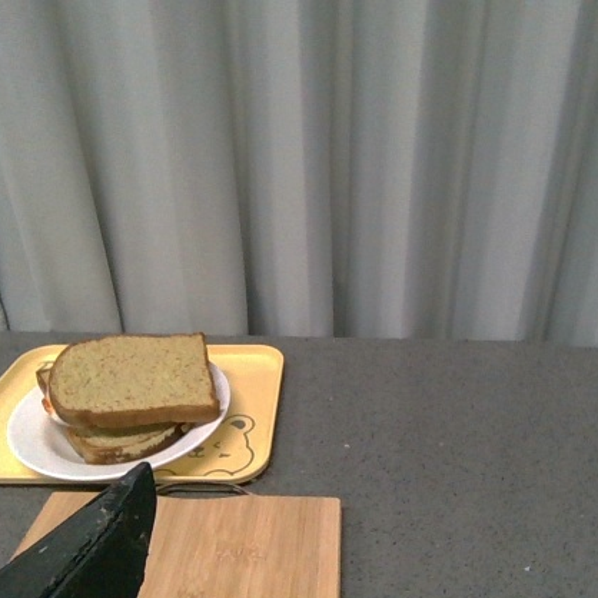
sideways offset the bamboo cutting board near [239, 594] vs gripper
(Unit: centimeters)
That's 7.1 cm left.
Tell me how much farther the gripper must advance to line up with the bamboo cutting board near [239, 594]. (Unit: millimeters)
Around 175 mm forward.
